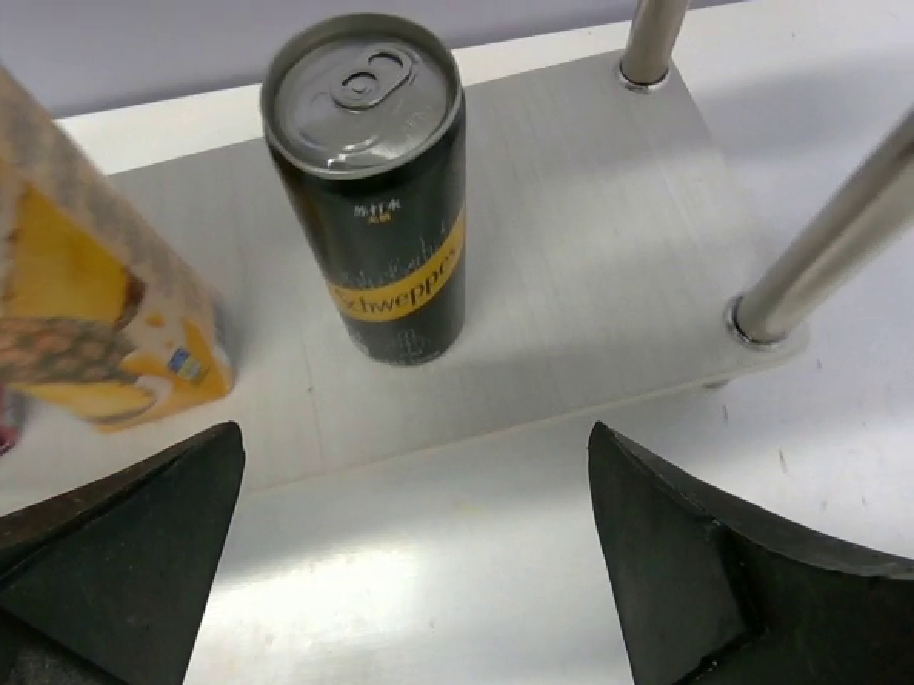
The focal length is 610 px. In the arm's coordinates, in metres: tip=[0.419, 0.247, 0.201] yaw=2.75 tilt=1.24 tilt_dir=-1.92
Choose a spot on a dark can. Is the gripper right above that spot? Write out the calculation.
Dark can: pixel (362, 93)
Going straight down, the gripper lands at: (465, 526)
Offset right in the picture ≈ -0.011 m
Offset up in the picture ≈ 0.090 m
Picture right, in the arm's axes = (cos(yaw), sin(yaw)) = (cos(2.75), sin(2.75)) = (-0.924, 0.382)
Picture up, in the arm's axes = (-sin(yaw), cos(yaw)) = (-0.382, -0.924)
Move = offset right × picture right + offset up × picture up = -0.011 × (-0.924, 0.382) + 0.090 × (-0.382, -0.924) = (-0.024, -0.087) m
New position = tip + move = (0.419, 0.247) + (-0.024, -0.087) = (0.395, 0.160) m
Length of the move = √((-0.024)² + (-0.087)²) = 0.090 m
Lined up (within 0.02 m)? 0.090 ≥ 0.02, so no
